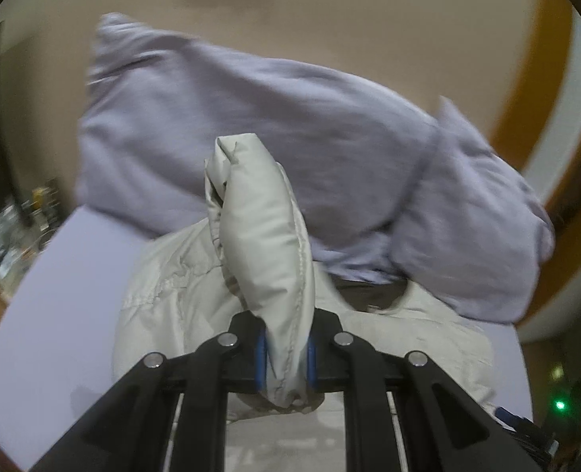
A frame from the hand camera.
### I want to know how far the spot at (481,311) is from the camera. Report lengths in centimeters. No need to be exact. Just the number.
42

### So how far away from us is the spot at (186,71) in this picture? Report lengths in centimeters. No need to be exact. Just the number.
26

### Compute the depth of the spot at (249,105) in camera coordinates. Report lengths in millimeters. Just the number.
282

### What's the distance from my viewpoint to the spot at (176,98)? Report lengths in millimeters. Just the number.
275

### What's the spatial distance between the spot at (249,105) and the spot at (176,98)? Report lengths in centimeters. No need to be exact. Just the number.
11

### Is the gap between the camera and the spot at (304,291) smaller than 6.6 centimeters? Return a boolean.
False

